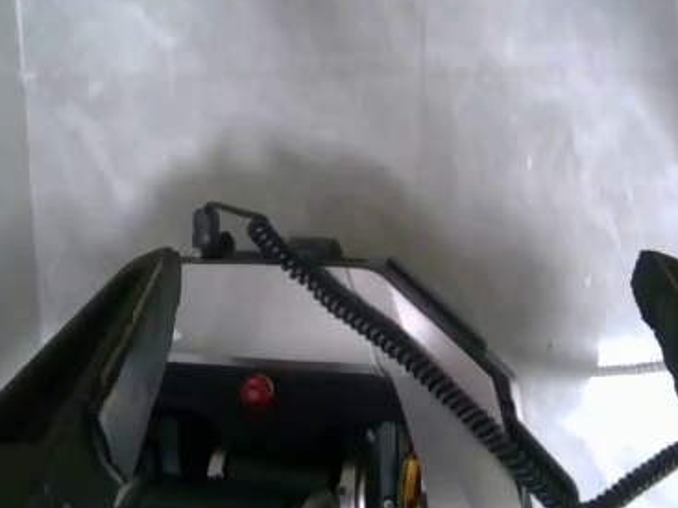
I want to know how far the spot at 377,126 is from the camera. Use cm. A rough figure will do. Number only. 75
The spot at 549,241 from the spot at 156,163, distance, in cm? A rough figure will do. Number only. 53
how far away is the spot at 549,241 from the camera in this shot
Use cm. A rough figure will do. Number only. 72
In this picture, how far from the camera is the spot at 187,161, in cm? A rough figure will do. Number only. 83
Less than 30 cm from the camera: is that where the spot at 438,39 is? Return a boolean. false
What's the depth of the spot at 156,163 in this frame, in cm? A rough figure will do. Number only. 85
